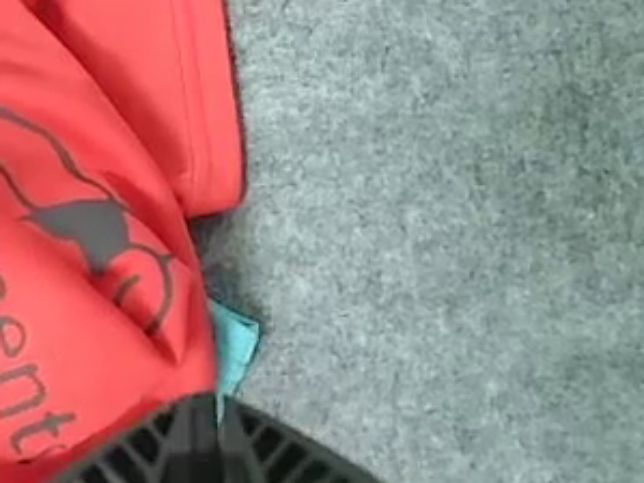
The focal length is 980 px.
Depth reading at the teal shirt near x=233, y=333? [centimeters]
Answer:
Roughly 26.9 cm.
The teal shirt near x=233, y=333 is how far from the point at x=453, y=50? [centimeters]
Answer:
Roughly 9.9 cm.
Which is the far one, the point at x=300, y=83 or the point at x=98, y=335?
Answer:
The point at x=300, y=83.
Does the point at x=210, y=20 sit beyond the 61 cm mark from the camera? Reply YES or NO.
Answer:
NO.
Is distance camera to the point at x=113, y=158 smaller than 50 cm? Reply YES or NO.
Answer:
YES.
Depth of the point at x=483, y=464 from the viewer? [centimeters]
Answer:
Roughly 27.6 cm.
distance camera the point at x=453, y=50
[centimeters]
Answer:
Roughly 27.6 cm.
distance camera the point at x=304, y=31
[centimeters]
Answer:
Roughly 27.7 cm.
